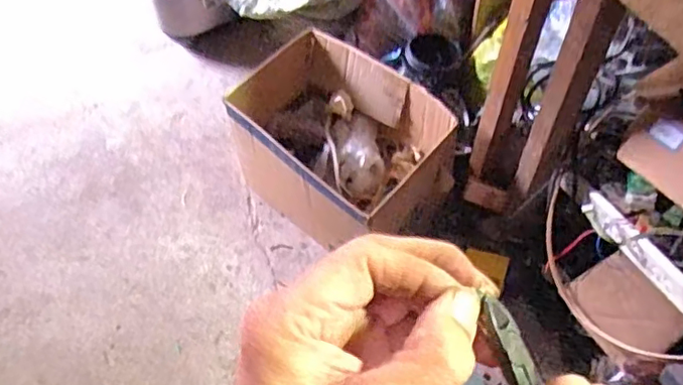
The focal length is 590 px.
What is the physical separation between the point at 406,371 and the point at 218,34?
1335 mm

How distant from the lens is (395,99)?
107.7cm

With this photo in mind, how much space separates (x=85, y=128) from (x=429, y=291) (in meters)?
1.29

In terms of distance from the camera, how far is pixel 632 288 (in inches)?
34.24

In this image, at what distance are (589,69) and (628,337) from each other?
1.258ft

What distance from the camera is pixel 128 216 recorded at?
120.0 cm

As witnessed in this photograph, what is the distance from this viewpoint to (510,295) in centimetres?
107.4

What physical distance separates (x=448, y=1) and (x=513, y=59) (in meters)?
0.40

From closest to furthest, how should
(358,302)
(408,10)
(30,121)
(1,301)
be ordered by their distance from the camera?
(358,302) < (1,301) < (408,10) < (30,121)

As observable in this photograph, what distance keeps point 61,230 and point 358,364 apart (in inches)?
44.07

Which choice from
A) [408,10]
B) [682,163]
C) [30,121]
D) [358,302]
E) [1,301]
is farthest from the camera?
[30,121]

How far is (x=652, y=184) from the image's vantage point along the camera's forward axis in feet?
2.57

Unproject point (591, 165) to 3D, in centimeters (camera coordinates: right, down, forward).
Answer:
(39.4, -4.2, 92.5)

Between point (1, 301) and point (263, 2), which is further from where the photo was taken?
point (263, 2)

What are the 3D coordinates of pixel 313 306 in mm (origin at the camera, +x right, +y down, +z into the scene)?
(-10, 40, 207)

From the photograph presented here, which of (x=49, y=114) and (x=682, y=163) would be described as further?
(x=49, y=114)

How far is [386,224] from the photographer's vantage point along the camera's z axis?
3.072ft

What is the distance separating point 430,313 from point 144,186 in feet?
3.70

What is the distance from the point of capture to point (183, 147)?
1302 mm

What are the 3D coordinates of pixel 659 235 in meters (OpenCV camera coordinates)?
(0.435, 0.059, 0.806)

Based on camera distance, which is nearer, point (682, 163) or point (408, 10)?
point (682, 163)

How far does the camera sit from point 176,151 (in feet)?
4.26

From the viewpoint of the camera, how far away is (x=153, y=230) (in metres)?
1.18
